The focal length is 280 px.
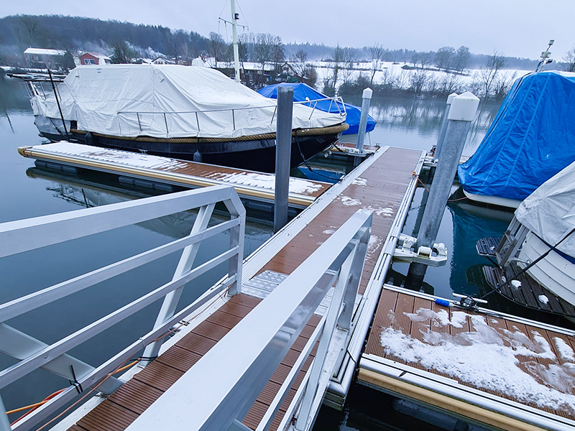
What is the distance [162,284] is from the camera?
138 inches

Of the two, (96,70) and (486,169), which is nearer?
(486,169)

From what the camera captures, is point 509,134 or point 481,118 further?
point 481,118

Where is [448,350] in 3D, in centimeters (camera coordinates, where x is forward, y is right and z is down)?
(206, 117, 98)

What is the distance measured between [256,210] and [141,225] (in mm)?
2060

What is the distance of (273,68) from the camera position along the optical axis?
113ft

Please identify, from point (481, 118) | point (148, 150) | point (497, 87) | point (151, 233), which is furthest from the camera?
point (497, 87)

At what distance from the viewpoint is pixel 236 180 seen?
5.74 metres

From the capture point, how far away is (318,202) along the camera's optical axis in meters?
4.79

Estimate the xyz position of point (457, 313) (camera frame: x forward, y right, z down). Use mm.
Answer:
(2439, 1461, 843)

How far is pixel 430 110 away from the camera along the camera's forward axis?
2367cm

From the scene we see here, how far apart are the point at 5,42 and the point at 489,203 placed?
3037 inches

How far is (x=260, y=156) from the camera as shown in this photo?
676 cm

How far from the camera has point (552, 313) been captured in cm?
298

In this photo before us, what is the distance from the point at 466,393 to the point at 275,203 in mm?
2861

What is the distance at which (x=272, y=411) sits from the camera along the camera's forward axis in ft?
3.35

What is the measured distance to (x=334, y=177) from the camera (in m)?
8.74

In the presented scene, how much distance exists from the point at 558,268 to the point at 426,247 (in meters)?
1.28

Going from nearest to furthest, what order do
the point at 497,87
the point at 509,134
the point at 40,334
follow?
the point at 40,334
the point at 509,134
the point at 497,87

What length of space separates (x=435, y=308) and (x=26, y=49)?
72.2 m

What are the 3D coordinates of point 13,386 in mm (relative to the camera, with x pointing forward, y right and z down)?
(2270, -2192, 1370)

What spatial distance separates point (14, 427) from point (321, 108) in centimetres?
1017
